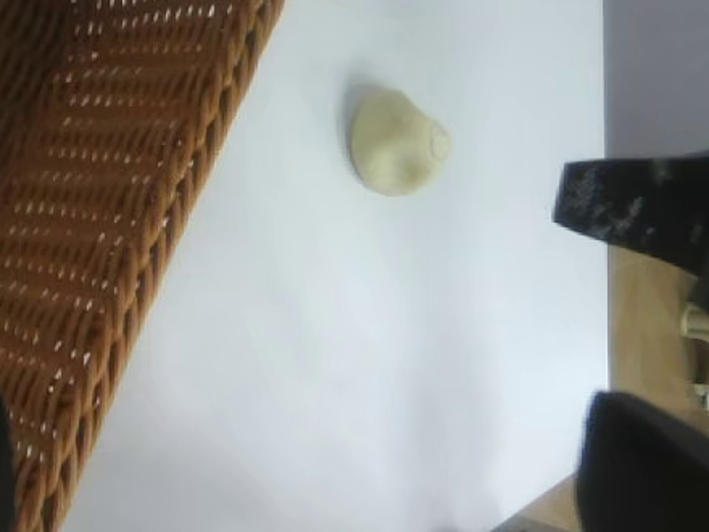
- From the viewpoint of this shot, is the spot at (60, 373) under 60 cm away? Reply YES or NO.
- YES
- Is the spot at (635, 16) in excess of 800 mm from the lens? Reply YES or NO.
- YES
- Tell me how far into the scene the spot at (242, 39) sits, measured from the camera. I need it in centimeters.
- 28.8 cm, roughly.
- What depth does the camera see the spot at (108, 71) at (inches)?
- Roughly 12.3 in from the viewpoint.
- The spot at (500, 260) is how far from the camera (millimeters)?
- It's about 638 mm away.
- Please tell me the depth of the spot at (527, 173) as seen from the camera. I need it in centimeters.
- Looks like 65.9 cm.
